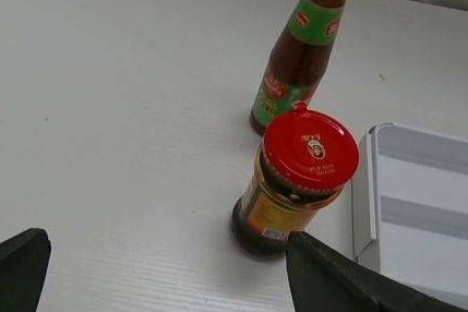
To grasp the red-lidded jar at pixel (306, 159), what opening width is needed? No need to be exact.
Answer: Roughly 2 inches
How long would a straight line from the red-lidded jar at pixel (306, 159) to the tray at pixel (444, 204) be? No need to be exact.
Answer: Roughly 9 inches
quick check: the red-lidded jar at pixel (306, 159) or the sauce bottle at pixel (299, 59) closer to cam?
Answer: The red-lidded jar
